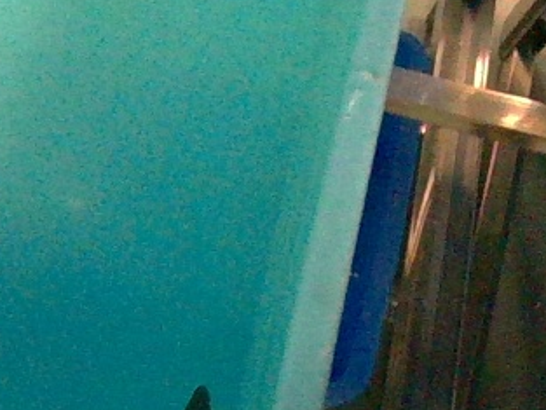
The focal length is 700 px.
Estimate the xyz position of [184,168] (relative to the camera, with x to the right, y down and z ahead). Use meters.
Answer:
(-0.021, -0.009, 0.164)

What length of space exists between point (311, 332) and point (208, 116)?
103mm

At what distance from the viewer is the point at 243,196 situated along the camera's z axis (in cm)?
17.0

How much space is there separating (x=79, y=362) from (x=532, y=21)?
97.7 cm

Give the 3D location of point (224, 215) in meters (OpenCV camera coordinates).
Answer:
(-0.012, 0.003, 0.165)

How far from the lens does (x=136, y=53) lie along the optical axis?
0.565 feet

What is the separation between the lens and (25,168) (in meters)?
0.163

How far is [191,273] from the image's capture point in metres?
0.157

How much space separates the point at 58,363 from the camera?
0.148 meters

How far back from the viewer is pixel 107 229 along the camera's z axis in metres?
0.159

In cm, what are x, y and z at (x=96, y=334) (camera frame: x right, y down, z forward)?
(-3.9, 2.9, 15.1)

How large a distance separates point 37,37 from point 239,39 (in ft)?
0.168

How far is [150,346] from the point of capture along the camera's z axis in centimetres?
15.1

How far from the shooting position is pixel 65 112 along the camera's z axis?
16.7 centimetres

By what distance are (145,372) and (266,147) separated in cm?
6.5

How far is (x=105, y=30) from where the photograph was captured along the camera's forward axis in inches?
6.91

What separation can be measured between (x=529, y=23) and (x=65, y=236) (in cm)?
96.5

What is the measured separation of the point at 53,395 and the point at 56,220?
40mm
